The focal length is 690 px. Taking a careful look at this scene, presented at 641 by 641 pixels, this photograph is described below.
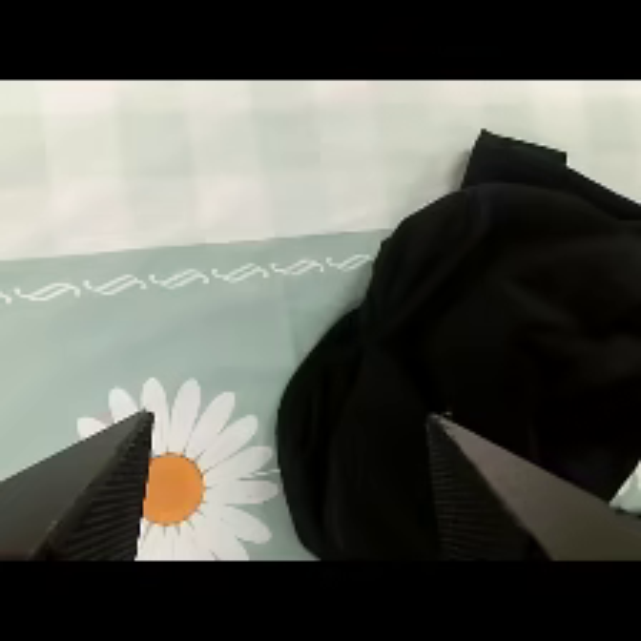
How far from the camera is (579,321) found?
39.6cm

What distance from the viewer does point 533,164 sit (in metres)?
0.423

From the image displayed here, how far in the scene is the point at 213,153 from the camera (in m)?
0.390

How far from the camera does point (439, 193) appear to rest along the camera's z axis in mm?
430

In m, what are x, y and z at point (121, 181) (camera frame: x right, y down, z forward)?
(-0.096, -0.082, 0.374)

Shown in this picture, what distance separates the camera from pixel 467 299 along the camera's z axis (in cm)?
38.9

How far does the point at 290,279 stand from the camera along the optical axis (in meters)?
0.397

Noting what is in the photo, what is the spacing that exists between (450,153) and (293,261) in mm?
128

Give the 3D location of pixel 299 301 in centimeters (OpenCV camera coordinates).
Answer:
(0.0, -1.7, 39.7)

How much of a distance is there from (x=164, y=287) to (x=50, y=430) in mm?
95

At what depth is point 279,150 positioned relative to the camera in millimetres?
402

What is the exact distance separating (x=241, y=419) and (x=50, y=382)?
102mm

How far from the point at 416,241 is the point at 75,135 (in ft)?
0.645

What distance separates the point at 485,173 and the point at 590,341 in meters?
0.120

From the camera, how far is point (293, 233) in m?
0.400

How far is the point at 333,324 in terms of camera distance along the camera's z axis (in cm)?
40.1

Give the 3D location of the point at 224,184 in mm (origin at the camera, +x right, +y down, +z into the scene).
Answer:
(-42, -84, 391)

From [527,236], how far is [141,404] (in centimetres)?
23.7
